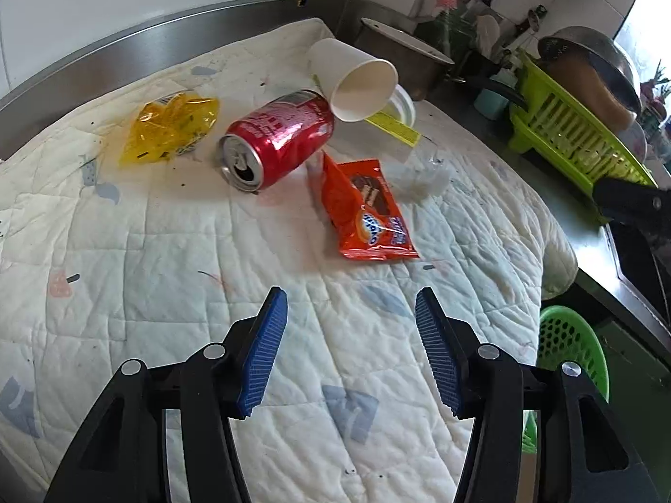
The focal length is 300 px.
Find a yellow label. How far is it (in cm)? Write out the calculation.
Location: (379, 119)
Endpoints: (373, 115), (417, 142)
Apparent size = √((417 - 373)² + (142 - 115)²) = 52 px
Actual size ≈ 5.6 cm
Distance = focal length · actual size / apparent size = 300 · 5.6 / 52 = 32.3 cm
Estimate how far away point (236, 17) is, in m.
0.303
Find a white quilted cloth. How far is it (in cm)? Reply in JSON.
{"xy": [176, 236], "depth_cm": 21.0}
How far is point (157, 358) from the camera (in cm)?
15.1
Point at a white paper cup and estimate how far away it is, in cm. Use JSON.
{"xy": [358, 82], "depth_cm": 26.5}
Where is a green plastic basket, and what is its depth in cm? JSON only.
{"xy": [566, 339], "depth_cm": 41.7}
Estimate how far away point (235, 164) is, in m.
0.239
